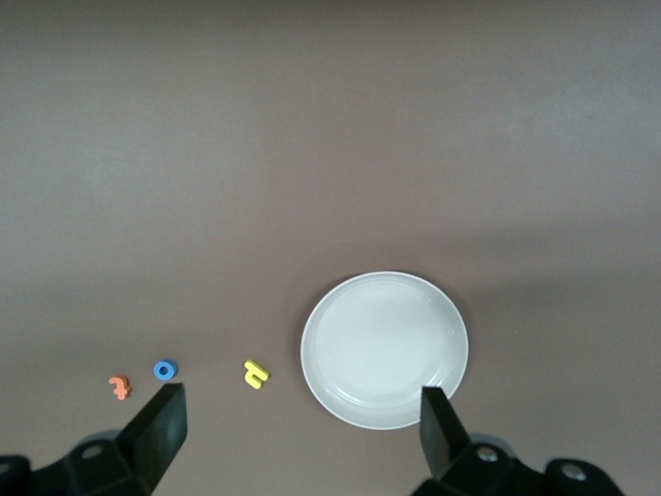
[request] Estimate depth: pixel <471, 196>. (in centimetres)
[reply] About 46.5 centimetres from the camera.
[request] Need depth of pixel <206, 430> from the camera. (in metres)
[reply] I'd say 0.512 metres.
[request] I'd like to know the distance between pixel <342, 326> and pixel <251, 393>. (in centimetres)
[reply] Roughly 14.6 centimetres.
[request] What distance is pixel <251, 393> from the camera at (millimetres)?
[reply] Pixel <251, 393> sits about 504 millimetres away.
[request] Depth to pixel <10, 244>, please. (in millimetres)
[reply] It's 474 millimetres away.
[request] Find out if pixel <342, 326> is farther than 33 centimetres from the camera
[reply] Yes
